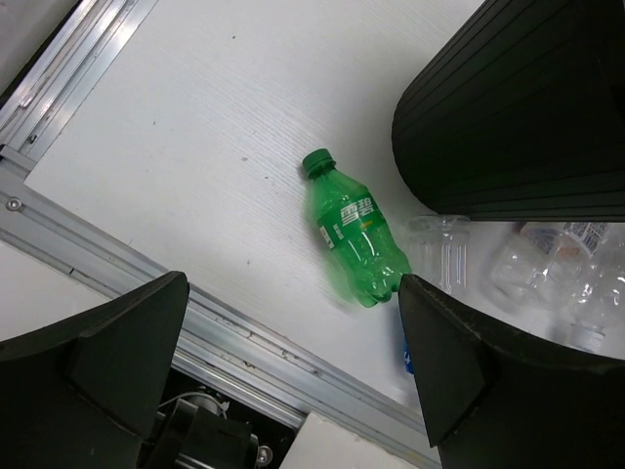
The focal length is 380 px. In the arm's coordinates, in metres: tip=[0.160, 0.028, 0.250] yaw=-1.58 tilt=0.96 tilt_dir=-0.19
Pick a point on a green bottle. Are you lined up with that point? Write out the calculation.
Green bottle: pixel (354, 239)
Going straight down, the gripper lands at: (242, 267)
Error right in the image ≈ 0.096 m
Error up in the image ≈ 0.026 m
Image right, in the arm's axes = (cos(yaw), sin(yaw)) = (cos(-1.58), sin(-1.58)) = (-0.009, -1.000)
Image up, in the arm's axes = (-sin(yaw), cos(yaw)) = (1.000, -0.009)
Move = error right · image right + error up · image up = 0.096 · (-0.009, -1.000) + 0.026 · (1.000, -0.009) = (0.025, -0.096) m
Target = tip + move = (0.160, 0.028) + (0.025, -0.096) = (0.185, -0.068) m
Distance to move = √(0.025² + (-0.096)²) = 0.099 m
Lined up (within 0.02 m)? 0.099 ≥ 0.02, so no
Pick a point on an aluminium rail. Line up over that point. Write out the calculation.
Aluminium rail: pixel (195, 313)
Going straight down, the gripper lands at: (242, 267)
Error right in the image ≈ -0.045 m
Error up in the image ≈ -0.045 m
Image right, in the arm's axes = (cos(yaw), sin(yaw)) = (cos(-1.58), sin(-1.58)) = (-0.009, -1.000)
Image up, in the arm's axes = (-sin(yaw), cos(yaw)) = (1.000, -0.009)
Move = error right · image right + error up · image up = -0.045 · (-0.009, -1.000) + (-0.045) · (1.000, -0.009) = (-0.045, 0.045) m
Target = tip + move = (0.160, 0.028) + (-0.045, 0.045) = (0.115, 0.073) m
Distance to move = √((-0.045)² + 0.045²) = 0.064 m
Lined up before the move (within 0.02 m)? 0.064 ≥ 0.02, so no
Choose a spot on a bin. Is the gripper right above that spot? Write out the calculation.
Bin: pixel (527, 106)
Going straight down, the gripper lands at: (242, 267)
Error right in the image ≈ 0.147 m
Error up in the image ≈ 0.097 m
Image right, in the arm's axes = (cos(yaw), sin(yaw)) = (cos(-1.58), sin(-1.58)) = (-0.009, -1.000)
Image up, in the arm's axes = (-sin(yaw), cos(yaw)) = (1.000, -0.009)
Move = error right · image right + error up · image up = 0.147 · (-0.009, -1.000) + 0.097 · (1.000, -0.009) = (0.096, -0.148) m
Target = tip + move = (0.160, 0.028) + (0.096, -0.148) = (0.256, -0.120) m
Distance to move = √(0.096² + (-0.148)²) = 0.176 m
Lined up (within 0.02 m)? 0.176 ≥ 0.02, so no
